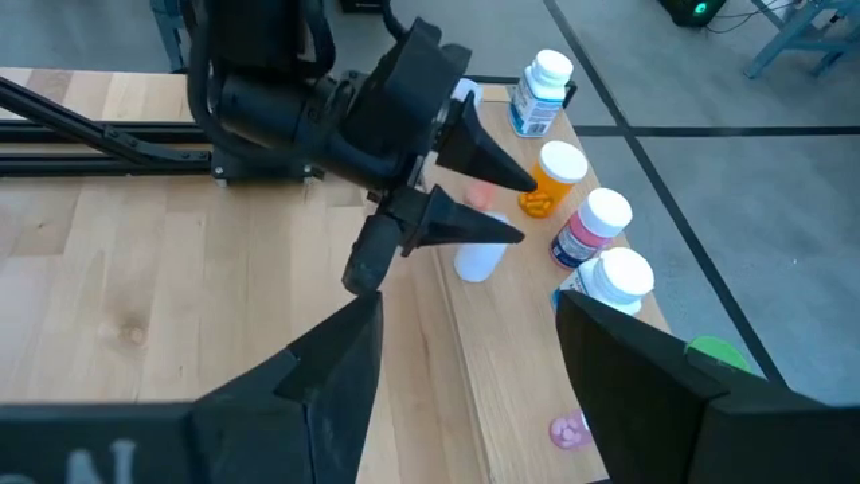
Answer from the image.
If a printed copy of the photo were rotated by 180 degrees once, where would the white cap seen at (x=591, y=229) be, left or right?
left
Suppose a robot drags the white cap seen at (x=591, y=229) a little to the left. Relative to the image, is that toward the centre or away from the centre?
toward the centre
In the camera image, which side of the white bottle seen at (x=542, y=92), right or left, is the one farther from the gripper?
right
